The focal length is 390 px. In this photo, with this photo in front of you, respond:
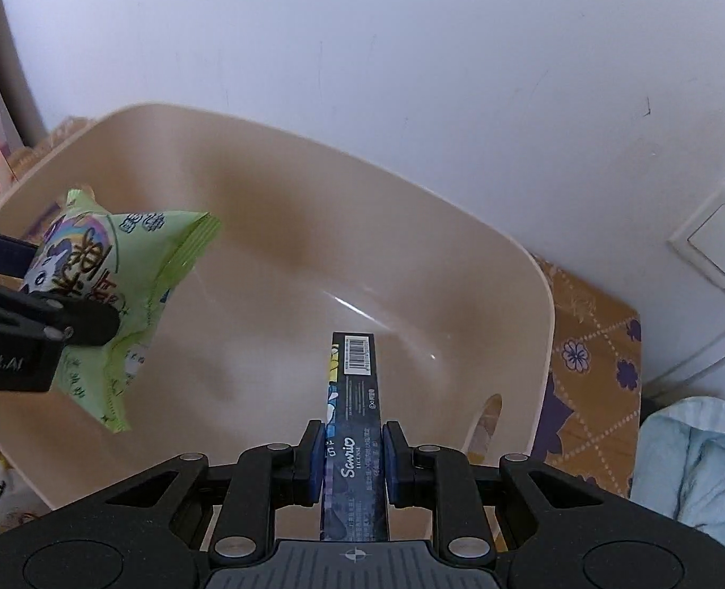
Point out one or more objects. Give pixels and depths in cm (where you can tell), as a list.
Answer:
- slim dark blue box [354, 382]: 12.9 cm
- light blue cloth [701, 461]

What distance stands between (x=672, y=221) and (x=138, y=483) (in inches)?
13.94

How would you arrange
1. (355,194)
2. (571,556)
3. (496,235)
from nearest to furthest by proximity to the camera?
1. (571,556)
2. (496,235)
3. (355,194)

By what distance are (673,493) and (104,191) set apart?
1.822 ft

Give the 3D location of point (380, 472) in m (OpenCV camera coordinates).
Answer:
(0.005, 0.050, 0.104)

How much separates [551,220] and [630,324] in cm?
12.8

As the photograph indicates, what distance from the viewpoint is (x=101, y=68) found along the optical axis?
29.2 cm

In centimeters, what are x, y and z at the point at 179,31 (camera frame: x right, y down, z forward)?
(-14.8, -22.5, 25.0)

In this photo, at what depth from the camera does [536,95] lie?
220 millimetres

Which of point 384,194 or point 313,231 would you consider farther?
point 313,231

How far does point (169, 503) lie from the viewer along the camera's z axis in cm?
6.1

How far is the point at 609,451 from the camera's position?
239 millimetres

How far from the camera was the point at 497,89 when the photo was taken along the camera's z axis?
0.228 metres

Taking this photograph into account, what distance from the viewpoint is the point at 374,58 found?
24.0cm

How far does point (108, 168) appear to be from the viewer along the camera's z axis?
21.3cm

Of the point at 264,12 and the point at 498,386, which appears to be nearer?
the point at 498,386

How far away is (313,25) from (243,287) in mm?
191

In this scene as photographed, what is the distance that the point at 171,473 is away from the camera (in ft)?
0.245
